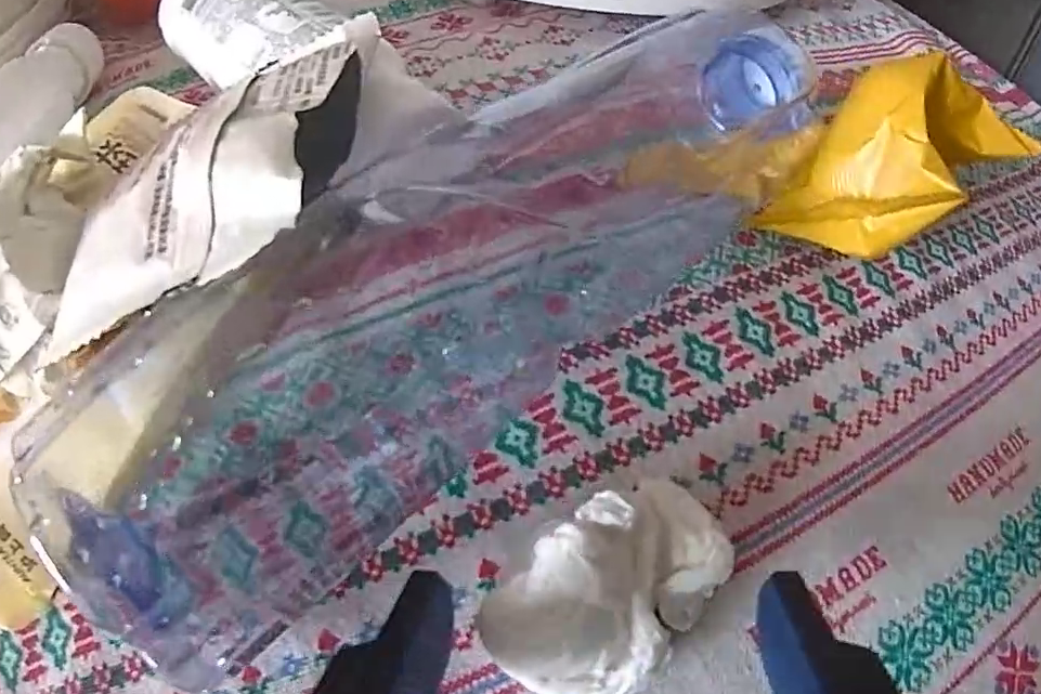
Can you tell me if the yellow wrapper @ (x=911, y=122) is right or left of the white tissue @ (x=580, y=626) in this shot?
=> Right.
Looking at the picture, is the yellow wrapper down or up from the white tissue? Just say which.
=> Up.
